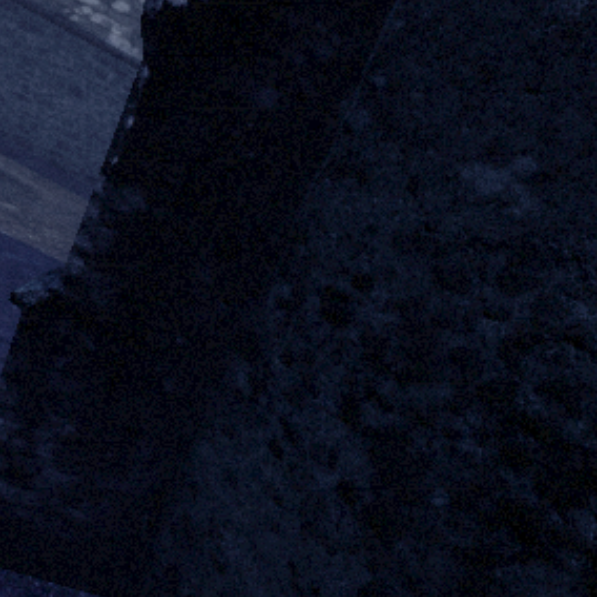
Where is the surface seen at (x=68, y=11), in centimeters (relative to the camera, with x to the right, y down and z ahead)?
(-481, -575, 1560)

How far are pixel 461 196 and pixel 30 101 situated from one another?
14.9m

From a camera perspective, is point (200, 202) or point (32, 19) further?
point (32, 19)

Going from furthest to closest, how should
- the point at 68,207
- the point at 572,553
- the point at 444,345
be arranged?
1. the point at 68,207
2. the point at 444,345
3. the point at 572,553

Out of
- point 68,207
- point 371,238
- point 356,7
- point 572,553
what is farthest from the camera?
point 68,207

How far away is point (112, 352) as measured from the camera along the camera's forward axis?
448 cm

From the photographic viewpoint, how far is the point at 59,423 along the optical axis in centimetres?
462

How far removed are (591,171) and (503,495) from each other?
1.39 m

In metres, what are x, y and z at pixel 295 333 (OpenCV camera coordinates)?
(-0.02, 0.24, 4.03)

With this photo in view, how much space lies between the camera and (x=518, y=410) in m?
2.89

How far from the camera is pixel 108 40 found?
50.5 ft

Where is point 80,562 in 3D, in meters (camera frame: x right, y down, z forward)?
(-1.72, 2.08, 4.99)

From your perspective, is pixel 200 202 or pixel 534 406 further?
pixel 200 202

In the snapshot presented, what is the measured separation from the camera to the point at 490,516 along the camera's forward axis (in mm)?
2874

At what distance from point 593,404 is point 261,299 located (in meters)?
2.21

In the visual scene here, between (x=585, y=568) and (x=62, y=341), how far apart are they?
340 cm

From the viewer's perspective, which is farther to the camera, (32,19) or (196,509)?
(32,19)

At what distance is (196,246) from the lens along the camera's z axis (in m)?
4.30

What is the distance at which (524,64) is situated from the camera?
3.24m

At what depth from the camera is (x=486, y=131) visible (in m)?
3.31

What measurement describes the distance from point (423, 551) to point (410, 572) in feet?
0.44

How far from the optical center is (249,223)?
4.29 m

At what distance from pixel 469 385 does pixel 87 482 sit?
3.03 meters
